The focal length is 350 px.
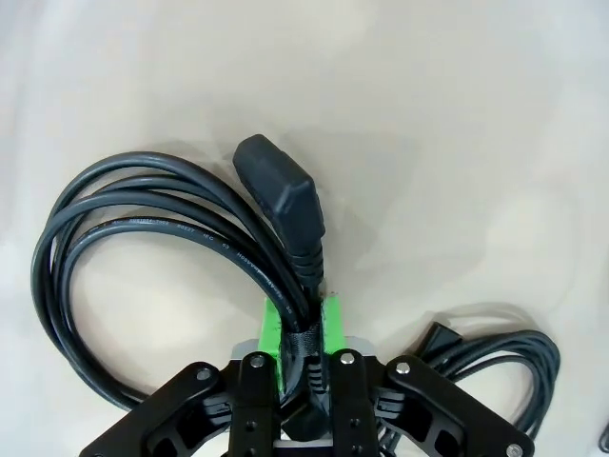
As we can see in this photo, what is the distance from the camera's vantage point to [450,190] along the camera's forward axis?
0.474ft

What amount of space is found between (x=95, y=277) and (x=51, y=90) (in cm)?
9.6

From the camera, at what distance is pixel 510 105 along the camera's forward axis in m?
0.133

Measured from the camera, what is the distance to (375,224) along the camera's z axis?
0.147m

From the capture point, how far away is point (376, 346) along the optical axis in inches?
6.53

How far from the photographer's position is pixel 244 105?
13.1 centimetres

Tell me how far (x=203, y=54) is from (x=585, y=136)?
0.196 meters

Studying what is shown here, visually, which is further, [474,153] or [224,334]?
[224,334]

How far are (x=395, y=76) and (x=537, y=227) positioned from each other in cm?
10.6

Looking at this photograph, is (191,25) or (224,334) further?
(224,334)

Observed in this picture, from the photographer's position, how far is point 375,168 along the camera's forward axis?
141mm

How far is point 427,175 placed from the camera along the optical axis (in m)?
0.142

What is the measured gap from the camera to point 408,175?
0.142 metres

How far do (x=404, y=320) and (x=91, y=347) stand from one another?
6.75 inches

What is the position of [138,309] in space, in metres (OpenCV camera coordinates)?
(-0.083, 0.038, 0.156)

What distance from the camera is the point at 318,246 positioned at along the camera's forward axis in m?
0.123

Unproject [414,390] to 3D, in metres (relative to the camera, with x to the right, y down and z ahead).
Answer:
(0.033, 0.046, 0.091)

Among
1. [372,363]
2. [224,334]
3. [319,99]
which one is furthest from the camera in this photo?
[224,334]

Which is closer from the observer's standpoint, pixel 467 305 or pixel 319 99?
pixel 319 99

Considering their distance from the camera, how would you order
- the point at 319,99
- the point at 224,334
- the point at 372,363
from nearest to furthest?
the point at 372,363
the point at 319,99
the point at 224,334

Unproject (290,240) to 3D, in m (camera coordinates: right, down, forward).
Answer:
(-0.005, 0.002, 0.117)

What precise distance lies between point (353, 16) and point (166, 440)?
0.165 metres

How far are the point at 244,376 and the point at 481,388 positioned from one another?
0.161 meters
